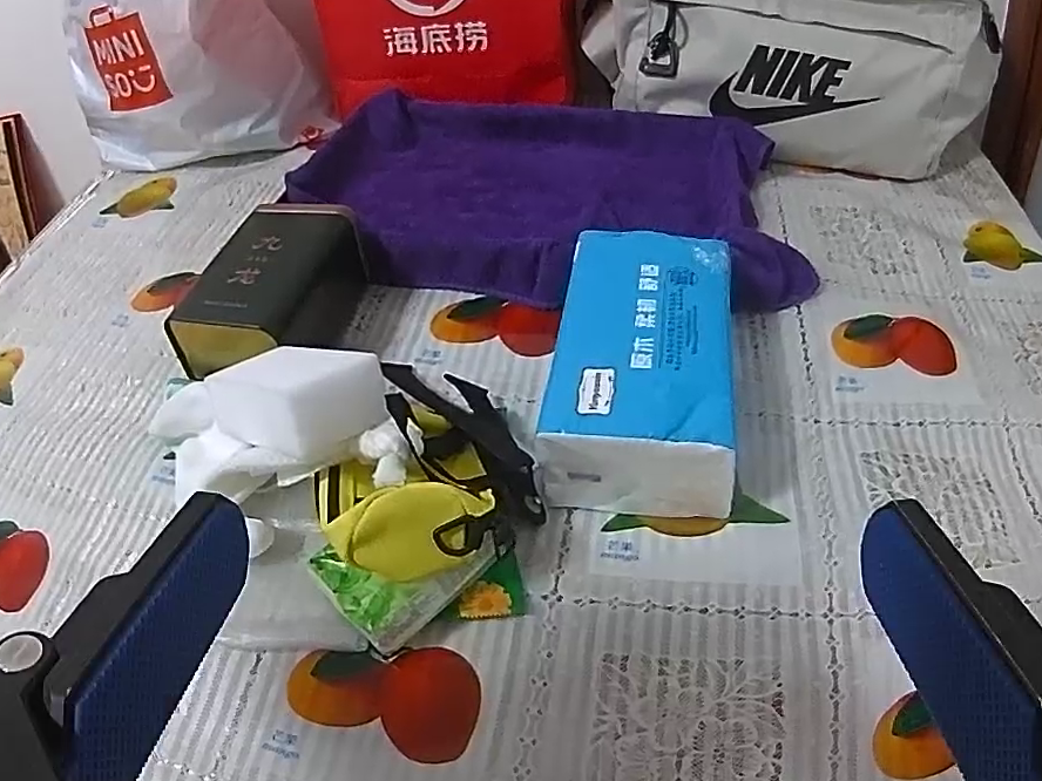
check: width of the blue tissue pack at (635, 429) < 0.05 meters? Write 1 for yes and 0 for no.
0

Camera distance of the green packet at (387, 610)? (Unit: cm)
26.6

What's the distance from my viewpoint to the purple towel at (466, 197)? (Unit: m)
0.560

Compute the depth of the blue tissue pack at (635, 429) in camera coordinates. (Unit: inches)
12.0

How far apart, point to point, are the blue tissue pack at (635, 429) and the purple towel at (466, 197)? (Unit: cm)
30.7

